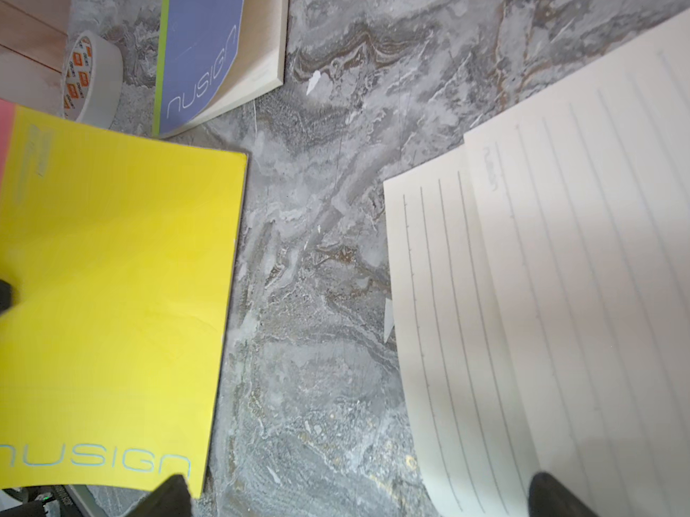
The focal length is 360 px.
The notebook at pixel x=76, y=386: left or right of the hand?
Relative to the end effector, the notebook at pixel x=76, y=386 falls on the left.
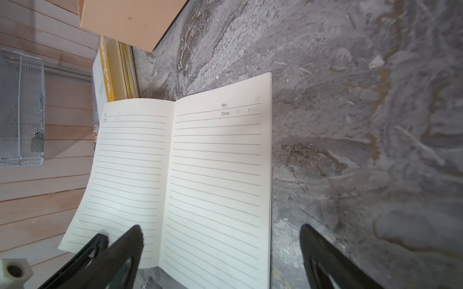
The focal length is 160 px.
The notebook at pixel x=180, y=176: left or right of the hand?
Relative to the end effector, the notebook at pixel x=180, y=176 falls on the left.
